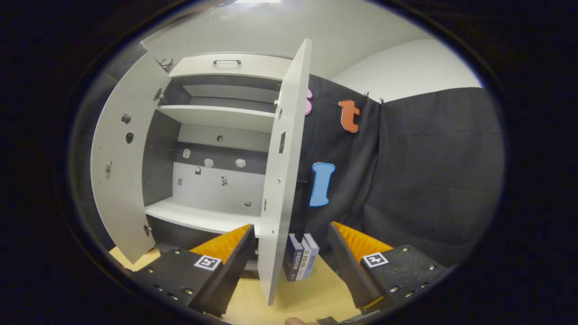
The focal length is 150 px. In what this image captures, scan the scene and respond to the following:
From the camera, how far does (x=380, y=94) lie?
113.5 centimetres

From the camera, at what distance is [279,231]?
19.0 centimetres

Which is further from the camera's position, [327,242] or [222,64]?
[327,242]

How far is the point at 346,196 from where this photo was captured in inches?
35.89

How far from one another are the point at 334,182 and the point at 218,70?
3.075ft

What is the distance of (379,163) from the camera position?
94.9 cm

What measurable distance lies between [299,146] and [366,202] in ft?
3.407

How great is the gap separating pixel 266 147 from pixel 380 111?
1057 millimetres

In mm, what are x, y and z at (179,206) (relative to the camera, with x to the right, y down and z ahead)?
(-497, 210, 486)

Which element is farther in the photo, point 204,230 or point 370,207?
point 370,207

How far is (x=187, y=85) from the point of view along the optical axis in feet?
1.341

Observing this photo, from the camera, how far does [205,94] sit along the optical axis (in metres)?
0.535

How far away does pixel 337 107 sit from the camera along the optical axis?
35.12 inches

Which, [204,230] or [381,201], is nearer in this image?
[204,230]

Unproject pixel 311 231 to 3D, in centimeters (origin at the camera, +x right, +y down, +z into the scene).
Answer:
(15.3, 50.9, 88.5)

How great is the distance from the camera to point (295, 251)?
1.514 feet

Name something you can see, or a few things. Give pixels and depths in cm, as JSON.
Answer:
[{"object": "cabinet", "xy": [216, 148], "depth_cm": 61.2}]

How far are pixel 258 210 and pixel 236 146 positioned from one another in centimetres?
36.7
